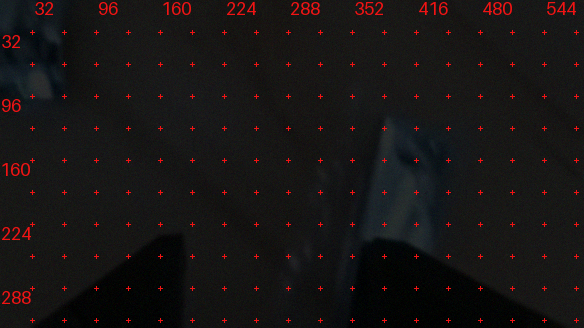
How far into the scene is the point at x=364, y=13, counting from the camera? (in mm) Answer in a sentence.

The point at x=364, y=13 lies at roughly 136 millimetres from the camera.

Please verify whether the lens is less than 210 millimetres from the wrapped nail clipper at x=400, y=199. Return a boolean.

true

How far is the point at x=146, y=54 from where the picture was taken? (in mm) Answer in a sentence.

Measured from the camera, the point at x=146, y=54 is 123 millimetres away.

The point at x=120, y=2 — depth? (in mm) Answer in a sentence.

The z-distance from the camera to the point at x=120, y=2 is 124 millimetres.

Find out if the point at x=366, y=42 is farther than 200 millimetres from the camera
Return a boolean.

false

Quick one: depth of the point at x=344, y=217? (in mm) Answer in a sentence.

The distance between the lens and the point at x=344, y=217 is 128 millimetres.

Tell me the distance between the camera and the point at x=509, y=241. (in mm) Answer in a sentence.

The z-distance from the camera to the point at x=509, y=241 is 135 millimetres.

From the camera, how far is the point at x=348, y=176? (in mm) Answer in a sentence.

The estimated depth of the point at x=348, y=176 from the camera is 129 millimetres.

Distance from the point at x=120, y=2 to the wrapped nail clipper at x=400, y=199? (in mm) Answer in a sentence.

From the wrapped nail clipper at x=400, y=199 to the point at x=120, y=2 it is 74 millimetres.

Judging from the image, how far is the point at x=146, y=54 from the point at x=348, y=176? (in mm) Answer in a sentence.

As the crow flies, the point at x=146, y=54 to the point at x=348, y=176 is 51 millimetres.

